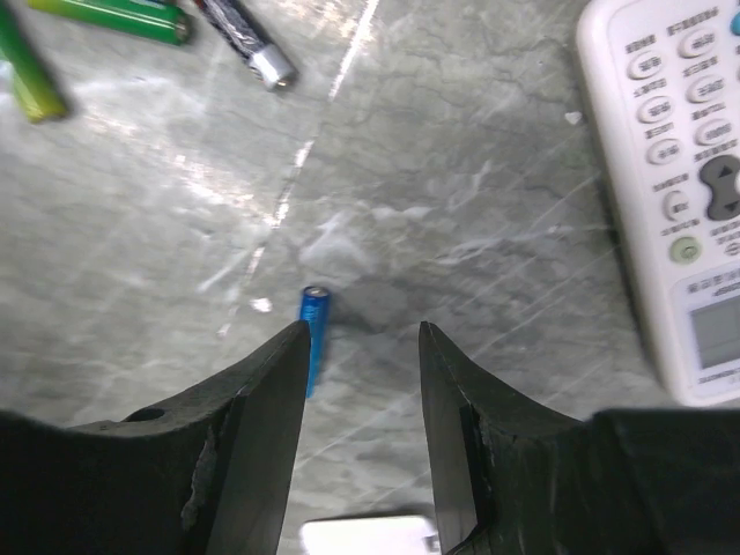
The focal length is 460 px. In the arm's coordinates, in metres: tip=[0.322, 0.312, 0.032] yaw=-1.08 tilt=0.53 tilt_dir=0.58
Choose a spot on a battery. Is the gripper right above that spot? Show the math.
Battery: pixel (315, 301)
Where the gripper would land: (366, 309)
Error right in the image ≈ -0.019 m
Error up in the image ≈ 0.005 m
Image right, in the arm's axes = (cos(yaw), sin(yaw)) = (cos(-1.08), sin(-1.08)) = (0.471, -0.882)
Image up, in the arm's axes = (-sin(yaw), cos(yaw)) = (0.882, 0.471)
Move = error right × image right + error up × image up = -0.019 × (0.471, -0.882) + 0.005 × (0.882, 0.471) = (-0.005, 0.019) m
Target = tip + move = (0.322, 0.312) + (-0.005, 0.019) = (0.317, 0.331) m
Distance to move = √((-0.005)² + 0.019²) = 0.01965 m
Lined up (within 0.02 m)? 0.01965 < 0.02, so yes
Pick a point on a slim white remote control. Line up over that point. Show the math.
Slim white remote control: pixel (659, 58)
Where the gripper would land: (366, 309)
Error right in the image ≈ 0.076 m
Error up in the image ≈ 0.081 m
Image right, in the arm's axes = (cos(yaw), sin(yaw)) = (cos(-1.08), sin(-1.08)) = (0.471, -0.882)
Image up, in the arm's axes = (-sin(yaw), cos(yaw)) = (0.882, 0.471)
Move = error right × image right + error up × image up = 0.076 × (0.471, -0.882) + 0.081 × (0.882, 0.471) = (0.107, -0.029) m
Target = tip + move = (0.322, 0.312) + (0.107, -0.029) = (0.429, 0.283) m
Distance to move = √(0.107² + (-0.029)²) = 0.111 m
Lined up before moving (within 0.02 m)? 0.111 ≥ 0.02, so no
